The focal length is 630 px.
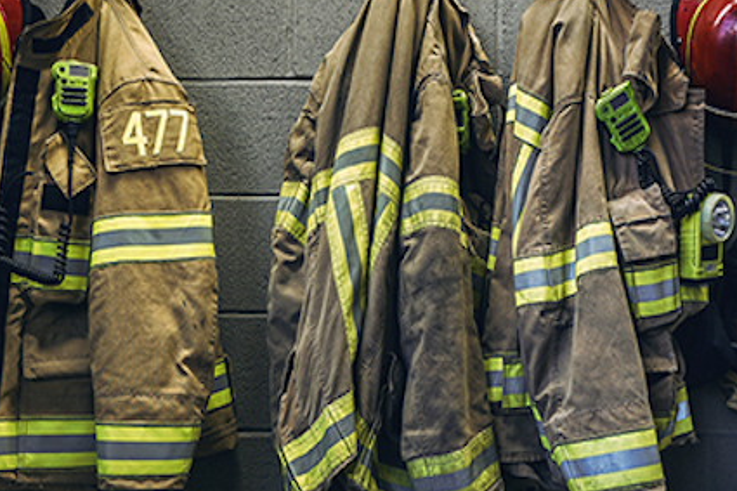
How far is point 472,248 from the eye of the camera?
4.30 ft

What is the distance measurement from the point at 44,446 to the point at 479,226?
971 mm

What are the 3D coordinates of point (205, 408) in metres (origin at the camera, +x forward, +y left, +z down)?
(1.19, 0.31, 0.31)

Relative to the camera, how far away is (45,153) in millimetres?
1233

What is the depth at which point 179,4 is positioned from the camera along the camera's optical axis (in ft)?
4.92

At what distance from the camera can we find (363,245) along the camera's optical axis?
115cm

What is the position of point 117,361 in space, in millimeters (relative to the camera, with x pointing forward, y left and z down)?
(1148, 460, 212)

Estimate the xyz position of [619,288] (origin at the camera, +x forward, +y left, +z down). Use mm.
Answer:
(1141, -451, 78)

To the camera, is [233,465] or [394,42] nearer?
[394,42]

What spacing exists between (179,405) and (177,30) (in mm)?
888

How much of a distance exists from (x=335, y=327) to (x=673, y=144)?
0.76 metres

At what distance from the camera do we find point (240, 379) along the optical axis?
1.49 meters

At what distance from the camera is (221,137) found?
151cm

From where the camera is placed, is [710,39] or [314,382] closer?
[314,382]

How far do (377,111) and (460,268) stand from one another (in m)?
0.34

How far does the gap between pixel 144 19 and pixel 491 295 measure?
3.42 feet

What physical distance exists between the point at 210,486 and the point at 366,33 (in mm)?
1085

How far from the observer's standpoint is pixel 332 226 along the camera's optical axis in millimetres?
1163

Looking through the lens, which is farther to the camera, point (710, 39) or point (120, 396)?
point (710, 39)

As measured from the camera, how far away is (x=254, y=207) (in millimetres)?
1512

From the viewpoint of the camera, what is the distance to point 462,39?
1.34 m
